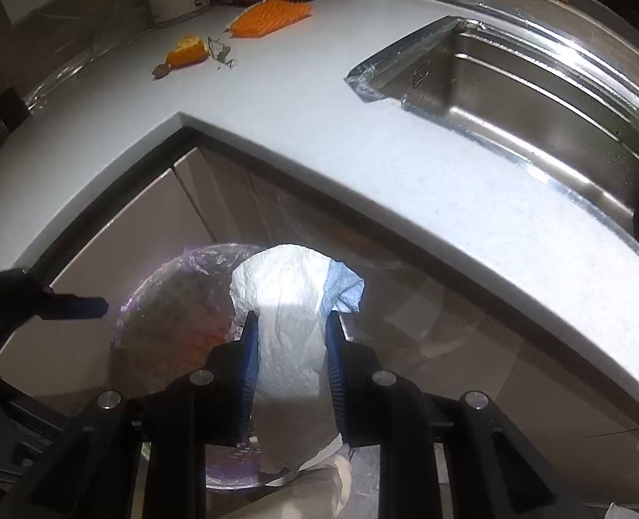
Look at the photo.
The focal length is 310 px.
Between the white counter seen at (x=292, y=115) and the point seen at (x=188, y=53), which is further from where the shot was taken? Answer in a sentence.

The point seen at (x=188, y=53) lies farther out.

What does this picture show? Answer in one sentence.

A robotic-style gripper is holding a crumpled white piece of material over a plastic-lined bin beside a counter with a sink.

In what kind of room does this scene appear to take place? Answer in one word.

Kitchen

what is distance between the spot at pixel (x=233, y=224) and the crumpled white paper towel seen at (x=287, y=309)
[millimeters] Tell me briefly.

roughly 319 millimetres

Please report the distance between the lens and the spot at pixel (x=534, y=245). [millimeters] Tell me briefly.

Close to 146 millimetres.

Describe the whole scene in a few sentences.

A black gripper holds a crumpled white wad with a light blue corner above a round bin lined with a clear plastic bag. Above it is a pale countertop with a metal sink on the right and some small orange items near the top left. Light-coloured cabinet fronts run below the counter.

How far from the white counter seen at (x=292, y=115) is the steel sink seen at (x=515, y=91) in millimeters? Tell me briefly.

About 465 millimetres, straight-line.

